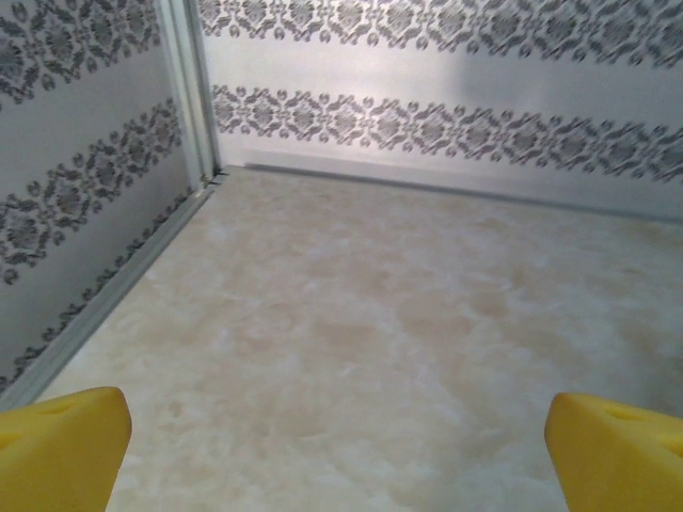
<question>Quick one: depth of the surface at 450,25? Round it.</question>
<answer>49 cm</answer>
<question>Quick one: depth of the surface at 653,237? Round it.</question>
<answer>50 cm</answer>
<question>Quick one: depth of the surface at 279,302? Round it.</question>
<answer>41 cm</answer>
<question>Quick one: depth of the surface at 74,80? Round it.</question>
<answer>41 cm</answer>
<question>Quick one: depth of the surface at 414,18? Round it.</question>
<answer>49 cm</answer>
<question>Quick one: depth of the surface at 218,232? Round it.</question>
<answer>50 cm</answer>
